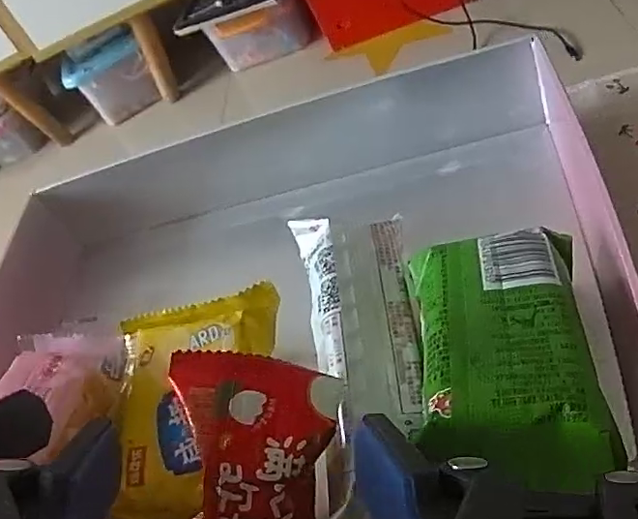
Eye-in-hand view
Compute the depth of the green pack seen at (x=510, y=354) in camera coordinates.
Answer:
Approx. 0.159 meters.
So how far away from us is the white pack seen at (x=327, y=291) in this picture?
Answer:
Approx. 0.231 meters.
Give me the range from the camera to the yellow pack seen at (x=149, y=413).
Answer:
Approx. 0.231 meters.
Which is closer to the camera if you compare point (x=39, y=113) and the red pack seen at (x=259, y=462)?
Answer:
The red pack seen at (x=259, y=462).
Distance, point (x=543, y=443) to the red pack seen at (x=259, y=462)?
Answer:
Approx. 0.073 meters.
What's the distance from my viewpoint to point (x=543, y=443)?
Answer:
Approx. 0.144 meters.
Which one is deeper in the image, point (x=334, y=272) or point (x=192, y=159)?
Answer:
Point (x=192, y=159).
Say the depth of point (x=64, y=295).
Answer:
Approx. 0.322 meters.
